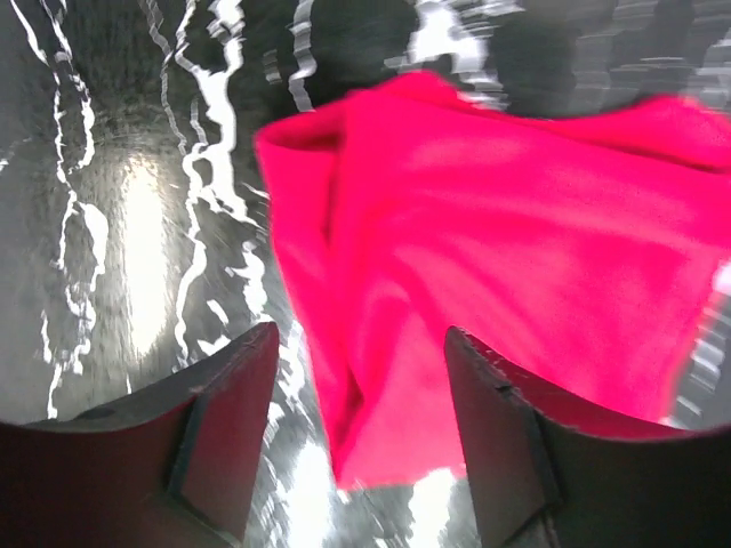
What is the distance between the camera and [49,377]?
0.217 metres

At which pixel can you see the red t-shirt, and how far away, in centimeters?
[501, 240], 19.8 centimeters

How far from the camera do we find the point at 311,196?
0.176 meters

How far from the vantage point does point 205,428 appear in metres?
0.083

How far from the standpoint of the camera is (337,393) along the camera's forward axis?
0.718ft

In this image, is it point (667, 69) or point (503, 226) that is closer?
point (503, 226)

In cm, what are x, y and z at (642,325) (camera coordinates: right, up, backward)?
(14.7, -2.6, -23.6)

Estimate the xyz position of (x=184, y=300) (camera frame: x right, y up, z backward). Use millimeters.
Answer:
(-89, -11, -217)

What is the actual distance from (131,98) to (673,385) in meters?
0.368

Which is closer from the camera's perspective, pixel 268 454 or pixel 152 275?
pixel 152 275

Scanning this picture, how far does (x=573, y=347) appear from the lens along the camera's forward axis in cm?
22.9

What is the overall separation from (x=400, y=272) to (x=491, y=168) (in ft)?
0.189

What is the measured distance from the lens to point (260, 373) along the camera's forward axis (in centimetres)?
12.7

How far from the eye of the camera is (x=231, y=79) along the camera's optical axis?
0.187 metres

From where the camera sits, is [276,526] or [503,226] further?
[276,526]

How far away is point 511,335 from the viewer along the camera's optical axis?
21.6 cm

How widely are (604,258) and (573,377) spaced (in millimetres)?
67

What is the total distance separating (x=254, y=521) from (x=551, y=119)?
0.288 metres
